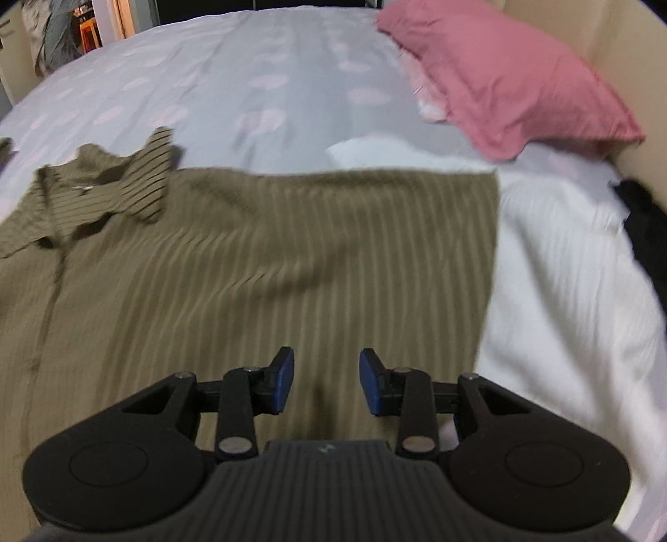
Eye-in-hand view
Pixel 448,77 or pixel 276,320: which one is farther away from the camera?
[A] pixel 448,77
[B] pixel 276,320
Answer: A
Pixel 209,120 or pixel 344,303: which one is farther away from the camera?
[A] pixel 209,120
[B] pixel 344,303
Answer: A
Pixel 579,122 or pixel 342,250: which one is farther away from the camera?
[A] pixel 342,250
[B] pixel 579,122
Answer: B
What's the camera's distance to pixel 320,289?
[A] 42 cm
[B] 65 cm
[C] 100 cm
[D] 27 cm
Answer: D
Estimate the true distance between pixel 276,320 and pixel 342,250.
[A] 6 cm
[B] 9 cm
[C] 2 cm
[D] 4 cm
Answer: B
